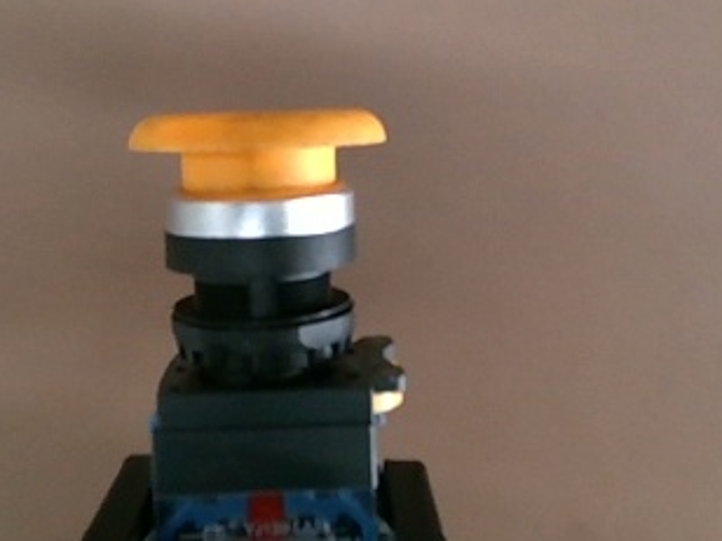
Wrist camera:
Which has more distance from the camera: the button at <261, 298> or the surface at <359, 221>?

The surface at <359, 221> is farther.

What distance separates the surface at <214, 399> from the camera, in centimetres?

It's roughly 13.0 centimetres from the lens.

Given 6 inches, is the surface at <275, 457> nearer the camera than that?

Yes.

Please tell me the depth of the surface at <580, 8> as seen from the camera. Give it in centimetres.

The depth is 38.4 centimetres.

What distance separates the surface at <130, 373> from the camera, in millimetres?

Roughly 415 millimetres from the viewpoint.

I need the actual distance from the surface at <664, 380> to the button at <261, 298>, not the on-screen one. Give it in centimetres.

Around 35.8 centimetres.

